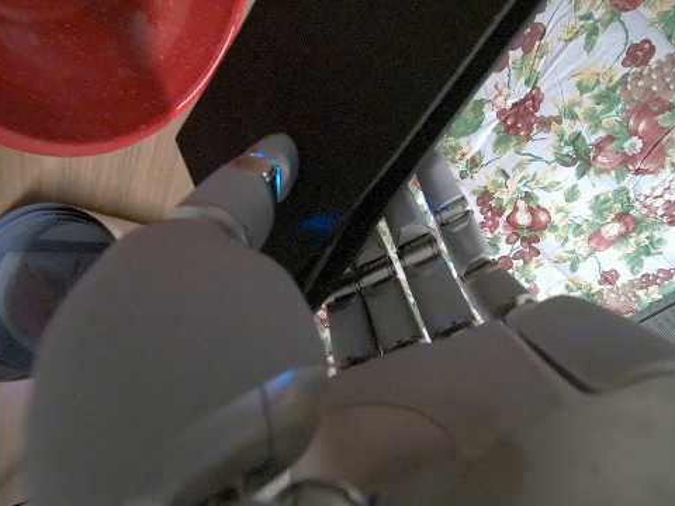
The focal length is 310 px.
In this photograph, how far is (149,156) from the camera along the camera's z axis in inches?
12.98

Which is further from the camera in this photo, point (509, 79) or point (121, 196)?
point (509, 79)

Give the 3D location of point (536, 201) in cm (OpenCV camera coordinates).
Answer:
(45.0, -10.6, 67.4)

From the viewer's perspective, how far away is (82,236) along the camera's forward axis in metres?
0.294

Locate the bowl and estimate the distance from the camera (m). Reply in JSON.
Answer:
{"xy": [71, 70], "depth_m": 0.196}

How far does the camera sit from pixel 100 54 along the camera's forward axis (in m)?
0.208

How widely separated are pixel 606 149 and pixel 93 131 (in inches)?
31.36

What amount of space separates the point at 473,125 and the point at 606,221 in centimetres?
35.1

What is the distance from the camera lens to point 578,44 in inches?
21.77

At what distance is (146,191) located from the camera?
366 mm

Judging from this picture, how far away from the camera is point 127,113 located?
8.40 inches

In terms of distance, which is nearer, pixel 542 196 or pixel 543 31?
pixel 543 31

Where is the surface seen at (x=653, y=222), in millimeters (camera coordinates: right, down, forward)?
(664, -58, 606)

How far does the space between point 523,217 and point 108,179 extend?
29.69 inches

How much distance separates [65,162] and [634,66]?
82.9 centimetres

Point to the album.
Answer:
(336,114)

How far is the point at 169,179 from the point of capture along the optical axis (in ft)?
1.268

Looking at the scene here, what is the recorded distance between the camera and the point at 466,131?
0.677 meters

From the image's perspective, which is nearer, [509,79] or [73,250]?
[73,250]
